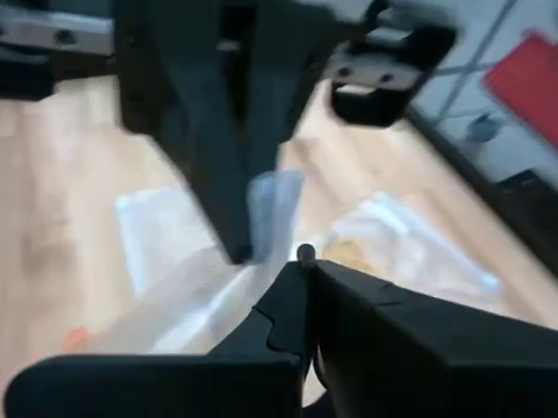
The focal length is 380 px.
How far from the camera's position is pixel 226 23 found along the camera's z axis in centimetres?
12.3

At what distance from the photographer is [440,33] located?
0.152 metres

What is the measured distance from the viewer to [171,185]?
40.2 cm

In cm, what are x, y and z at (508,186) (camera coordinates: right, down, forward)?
(44.0, -4.3, 73.3)

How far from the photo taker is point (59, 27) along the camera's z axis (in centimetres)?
11.6

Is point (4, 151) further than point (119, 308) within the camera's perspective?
Yes

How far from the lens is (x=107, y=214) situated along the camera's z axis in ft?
1.201

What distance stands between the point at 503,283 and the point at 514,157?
151.1cm

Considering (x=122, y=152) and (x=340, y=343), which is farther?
(x=122, y=152)

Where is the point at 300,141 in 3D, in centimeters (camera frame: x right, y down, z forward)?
(2.7, -8.7, 48.5)

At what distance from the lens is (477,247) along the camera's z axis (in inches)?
16.55

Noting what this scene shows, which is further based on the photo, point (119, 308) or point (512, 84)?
point (512, 84)

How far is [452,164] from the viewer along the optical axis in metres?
0.494

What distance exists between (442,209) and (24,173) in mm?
461

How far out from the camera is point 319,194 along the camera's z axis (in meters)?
0.430

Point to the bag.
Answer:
[179, 312]

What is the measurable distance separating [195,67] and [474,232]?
418 millimetres

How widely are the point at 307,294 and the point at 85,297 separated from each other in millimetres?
288
